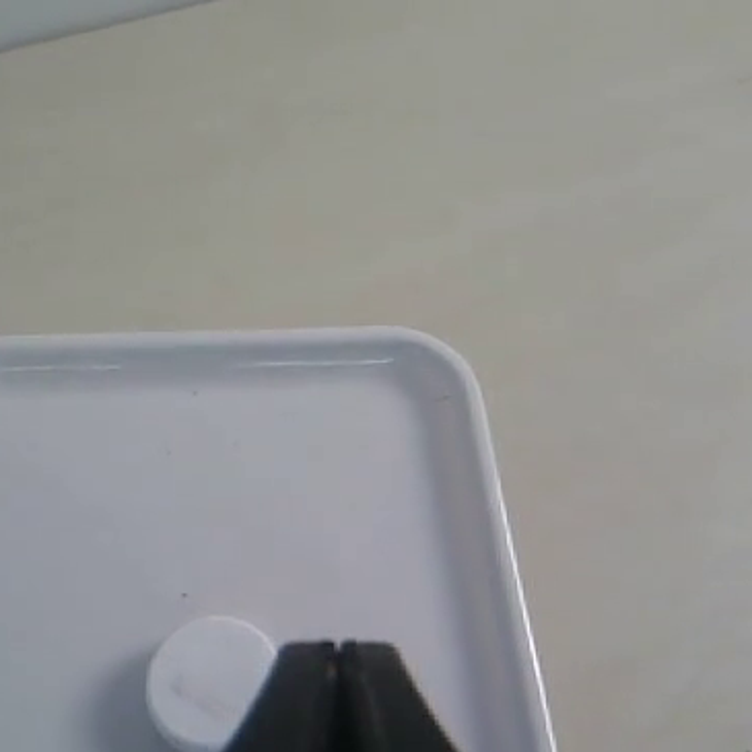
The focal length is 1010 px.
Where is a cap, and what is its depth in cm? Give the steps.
Position in the image: (194, 685)
Opposite edges: (164, 739), (242, 620)
Apparent size = √((242 - 164)² + (739 - 620)²) = 142 px
True size ≈ 4.2 cm
Depth = focal length × true size / apparent size = 1010 × 4.2 / 142 = 29.9 cm
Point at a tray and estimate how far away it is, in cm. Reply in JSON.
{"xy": [93, 472], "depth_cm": 35.7}
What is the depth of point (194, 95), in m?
0.466
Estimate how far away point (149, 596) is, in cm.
33.6
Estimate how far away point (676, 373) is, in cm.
37.0
